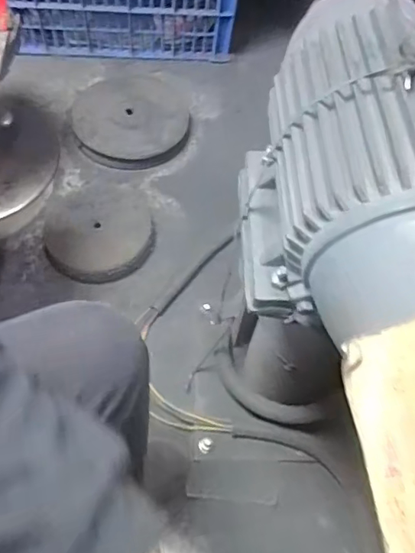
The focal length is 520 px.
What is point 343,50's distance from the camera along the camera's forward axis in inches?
16.95

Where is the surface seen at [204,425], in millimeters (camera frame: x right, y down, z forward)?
(-5, 253, 920)

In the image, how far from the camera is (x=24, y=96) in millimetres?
1327

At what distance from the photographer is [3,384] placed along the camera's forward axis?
314mm

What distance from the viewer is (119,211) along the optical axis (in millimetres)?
1101

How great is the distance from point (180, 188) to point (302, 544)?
75.4 centimetres

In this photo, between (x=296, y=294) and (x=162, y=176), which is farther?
(x=162, y=176)

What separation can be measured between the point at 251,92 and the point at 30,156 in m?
0.610

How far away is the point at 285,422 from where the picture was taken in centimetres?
89.9

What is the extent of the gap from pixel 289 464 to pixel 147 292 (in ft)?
1.333

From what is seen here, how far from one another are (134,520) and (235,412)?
2.158 feet

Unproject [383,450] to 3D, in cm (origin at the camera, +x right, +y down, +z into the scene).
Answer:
(8.3, 8.1, 25.2)

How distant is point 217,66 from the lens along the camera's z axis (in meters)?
1.454

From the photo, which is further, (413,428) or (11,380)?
(11,380)

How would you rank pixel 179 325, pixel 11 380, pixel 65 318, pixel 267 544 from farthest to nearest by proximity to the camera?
pixel 179 325
pixel 267 544
pixel 65 318
pixel 11 380

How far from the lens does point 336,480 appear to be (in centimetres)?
92.3

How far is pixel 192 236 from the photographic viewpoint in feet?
3.723

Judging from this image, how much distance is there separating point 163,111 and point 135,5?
30.9 cm

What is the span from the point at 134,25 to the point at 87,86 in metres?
0.223

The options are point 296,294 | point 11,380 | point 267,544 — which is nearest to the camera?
point 11,380

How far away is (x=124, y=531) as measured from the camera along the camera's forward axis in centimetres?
28.1

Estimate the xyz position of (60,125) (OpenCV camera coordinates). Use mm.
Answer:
(-360, -371, 1239)

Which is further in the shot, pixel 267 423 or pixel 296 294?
pixel 267 423
